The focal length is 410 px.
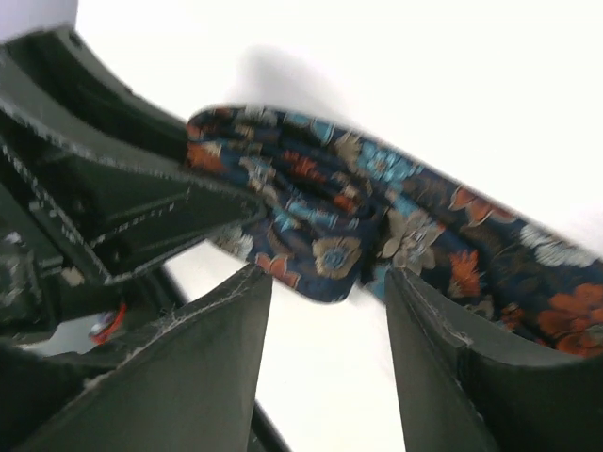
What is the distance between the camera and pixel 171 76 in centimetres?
33.3

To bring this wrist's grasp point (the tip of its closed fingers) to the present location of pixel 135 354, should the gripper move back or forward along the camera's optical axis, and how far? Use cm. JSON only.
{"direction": "back", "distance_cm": 8.3}

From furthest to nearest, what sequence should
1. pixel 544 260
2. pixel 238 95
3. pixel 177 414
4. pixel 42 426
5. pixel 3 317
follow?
1. pixel 3 317
2. pixel 238 95
3. pixel 544 260
4. pixel 177 414
5. pixel 42 426

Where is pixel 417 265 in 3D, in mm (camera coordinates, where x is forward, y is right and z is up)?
(183, 54, -18)

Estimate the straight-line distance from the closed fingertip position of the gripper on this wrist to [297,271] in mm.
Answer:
46

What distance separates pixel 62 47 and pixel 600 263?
24.1 cm

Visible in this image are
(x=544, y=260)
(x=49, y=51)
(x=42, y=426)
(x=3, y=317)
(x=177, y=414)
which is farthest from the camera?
(x=3, y=317)

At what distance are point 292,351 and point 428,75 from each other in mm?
181

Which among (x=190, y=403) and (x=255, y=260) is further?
(x=255, y=260)

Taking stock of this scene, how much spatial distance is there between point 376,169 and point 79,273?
149 mm

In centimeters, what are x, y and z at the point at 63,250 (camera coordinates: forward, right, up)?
(18.9, -10.6, -1.1)

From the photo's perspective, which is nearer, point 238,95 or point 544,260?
point 544,260

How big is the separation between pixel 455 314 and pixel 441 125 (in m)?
0.109

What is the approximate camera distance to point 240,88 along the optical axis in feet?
0.896

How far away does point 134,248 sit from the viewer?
0.204 metres

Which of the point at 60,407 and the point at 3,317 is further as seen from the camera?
the point at 3,317

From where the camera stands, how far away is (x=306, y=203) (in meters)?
0.190

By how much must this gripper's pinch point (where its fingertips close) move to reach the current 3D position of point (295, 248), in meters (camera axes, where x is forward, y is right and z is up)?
(0.042, -0.012, 0.007)

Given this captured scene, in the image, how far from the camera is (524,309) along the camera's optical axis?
0.510ft

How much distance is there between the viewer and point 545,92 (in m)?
0.145

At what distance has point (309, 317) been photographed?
0.248 m

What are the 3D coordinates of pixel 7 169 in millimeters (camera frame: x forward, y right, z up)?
(172, -118, 23)

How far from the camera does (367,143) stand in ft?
0.665

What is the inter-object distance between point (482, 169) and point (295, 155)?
9.1 cm

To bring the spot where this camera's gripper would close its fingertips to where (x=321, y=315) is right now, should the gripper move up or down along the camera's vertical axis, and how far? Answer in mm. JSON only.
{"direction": "down", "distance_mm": 35}

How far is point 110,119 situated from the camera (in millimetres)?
208

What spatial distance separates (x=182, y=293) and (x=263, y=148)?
19.4 cm
